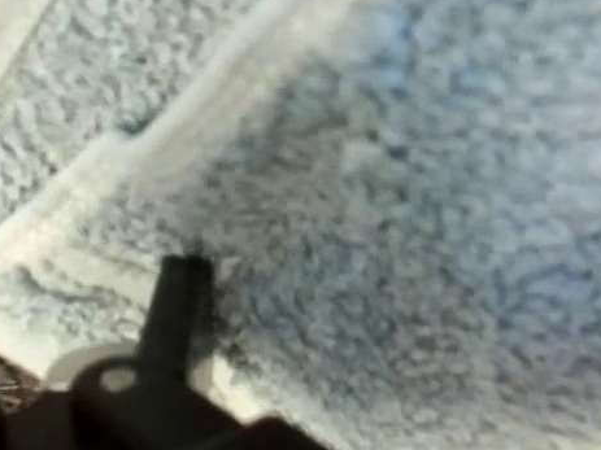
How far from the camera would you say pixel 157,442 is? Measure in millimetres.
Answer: Approx. 101mm.
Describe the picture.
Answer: A blurry close-up shows a dark gripper finger against a fuzzy, towel-like blue-grey cloth with pale cream edges.
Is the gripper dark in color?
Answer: Yes, the gripper is dark, nearly black.
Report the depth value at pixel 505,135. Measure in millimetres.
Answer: Approx. 123mm.
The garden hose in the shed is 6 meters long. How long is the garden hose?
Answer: 6 meters
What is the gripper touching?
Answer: It appears to be touching a fuzzy blue-grey cloth with pale edges.
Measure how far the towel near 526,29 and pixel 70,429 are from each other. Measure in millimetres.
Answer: Approx. 72mm.
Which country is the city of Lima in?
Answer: Peru
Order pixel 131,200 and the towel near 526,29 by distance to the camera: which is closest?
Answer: The towel near 526,29.
